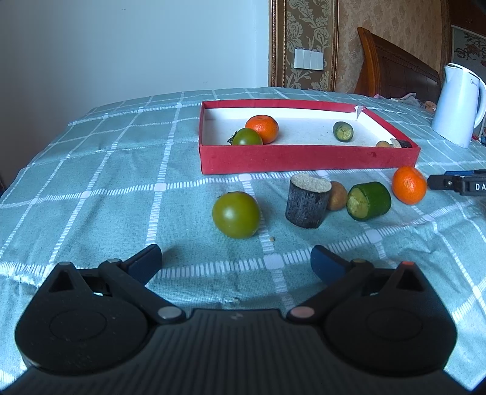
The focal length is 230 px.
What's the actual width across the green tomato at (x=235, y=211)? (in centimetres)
about 3.4 centimetres
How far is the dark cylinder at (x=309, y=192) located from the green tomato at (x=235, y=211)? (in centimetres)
about 5.9 centimetres
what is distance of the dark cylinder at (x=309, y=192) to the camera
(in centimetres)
about 16.6 centimetres
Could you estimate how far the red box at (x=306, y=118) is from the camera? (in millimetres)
about 391 millimetres
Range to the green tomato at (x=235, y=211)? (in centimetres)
about 15.5 centimetres
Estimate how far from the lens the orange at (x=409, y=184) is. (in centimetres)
about 18.5 centimetres
